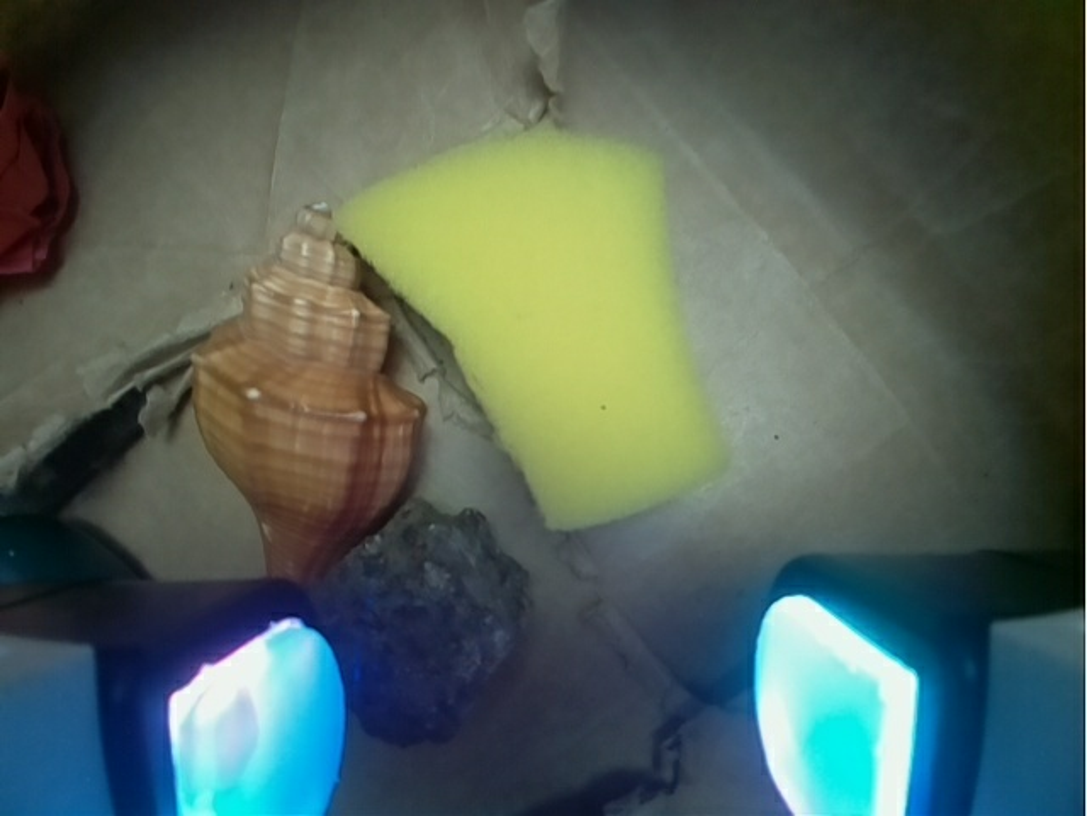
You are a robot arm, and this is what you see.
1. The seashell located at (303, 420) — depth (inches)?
~3.0 inches
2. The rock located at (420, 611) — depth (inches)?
~3.1 inches
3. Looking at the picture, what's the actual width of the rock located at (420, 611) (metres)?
~0.030 metres
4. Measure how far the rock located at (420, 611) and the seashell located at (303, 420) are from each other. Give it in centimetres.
~3.1 centimetres
